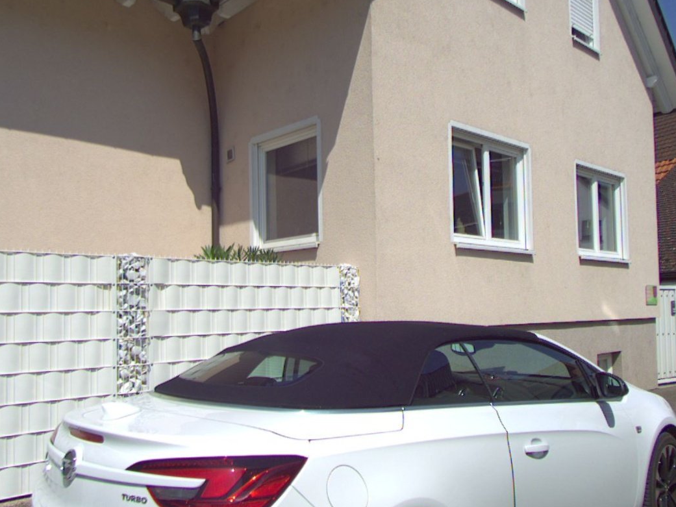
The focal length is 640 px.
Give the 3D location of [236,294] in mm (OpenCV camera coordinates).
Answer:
(-895, 343, 5543)

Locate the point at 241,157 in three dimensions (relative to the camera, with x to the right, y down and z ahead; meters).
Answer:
(-1.24, -1.18, 8.22)

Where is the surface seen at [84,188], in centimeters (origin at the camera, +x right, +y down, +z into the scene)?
(-295, -73, 727)

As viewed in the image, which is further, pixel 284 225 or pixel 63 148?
pixel 284 225

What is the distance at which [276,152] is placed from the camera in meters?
9.31

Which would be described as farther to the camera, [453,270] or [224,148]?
[224,148]

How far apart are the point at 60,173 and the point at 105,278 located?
2.93m

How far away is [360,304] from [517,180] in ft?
11.3

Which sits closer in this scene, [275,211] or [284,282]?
[284,282]

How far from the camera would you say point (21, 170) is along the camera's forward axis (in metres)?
6.76

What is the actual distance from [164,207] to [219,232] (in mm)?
799

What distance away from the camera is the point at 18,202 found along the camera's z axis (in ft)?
22.0

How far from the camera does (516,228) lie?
904 centimetres

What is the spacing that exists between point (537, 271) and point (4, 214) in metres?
6.64

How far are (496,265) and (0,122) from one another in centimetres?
593

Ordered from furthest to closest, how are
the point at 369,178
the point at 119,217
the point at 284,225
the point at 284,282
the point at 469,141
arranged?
the point at 284,225 → the point at 469,141 → the point at 119,217 → the point at 369,178 → the point at 284,282

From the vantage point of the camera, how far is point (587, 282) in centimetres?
996

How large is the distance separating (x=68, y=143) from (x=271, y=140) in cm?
240

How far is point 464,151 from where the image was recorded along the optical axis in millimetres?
8538

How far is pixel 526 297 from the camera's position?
8617 millimetres

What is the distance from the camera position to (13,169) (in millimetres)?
6688

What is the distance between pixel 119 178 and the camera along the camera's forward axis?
7.58m

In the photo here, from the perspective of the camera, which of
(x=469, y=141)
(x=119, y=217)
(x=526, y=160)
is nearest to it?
(x=119, y=217)
